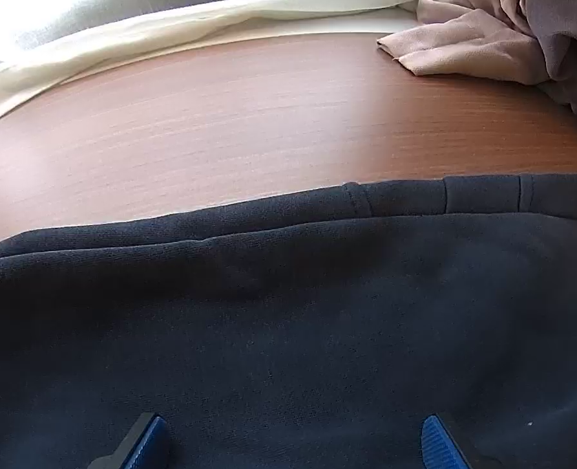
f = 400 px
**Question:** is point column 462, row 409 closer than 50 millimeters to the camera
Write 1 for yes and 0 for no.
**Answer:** 0

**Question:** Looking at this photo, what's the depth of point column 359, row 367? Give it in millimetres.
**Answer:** 116

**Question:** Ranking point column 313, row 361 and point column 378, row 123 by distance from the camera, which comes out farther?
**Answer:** point column 378, row 123

